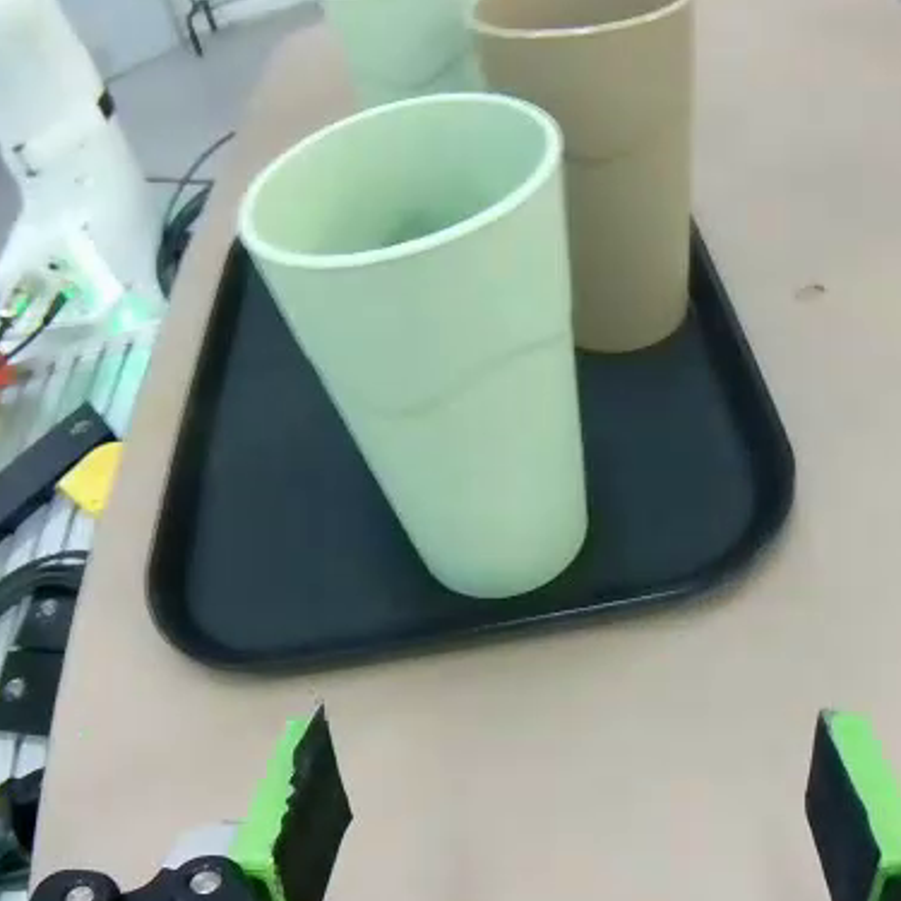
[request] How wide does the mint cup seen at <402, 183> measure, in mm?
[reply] 74 millimeters.
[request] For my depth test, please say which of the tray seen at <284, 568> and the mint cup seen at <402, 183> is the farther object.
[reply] The tray.
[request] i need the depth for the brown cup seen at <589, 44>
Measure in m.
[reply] 0.265 meters.
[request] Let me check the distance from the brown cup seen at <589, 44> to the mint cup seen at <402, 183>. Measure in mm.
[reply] 80 millimeters.
